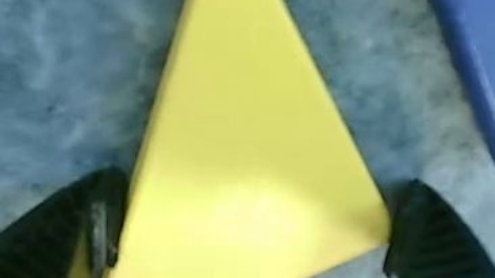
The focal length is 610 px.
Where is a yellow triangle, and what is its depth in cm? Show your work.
Location: (254, 195)
Edge pixels: (146, 132), (383, 202)
Size in the image = sqrt((383 - 146)^2 + (202 - 132)^2) = 247 px
Real size ≈ 4.2 cm
Depth = focal length * real size / size in the image = 610 * 4.2 / 247 = 10.4 cm
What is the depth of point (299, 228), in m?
0.106
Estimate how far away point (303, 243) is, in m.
0.107
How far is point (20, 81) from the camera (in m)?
0.099
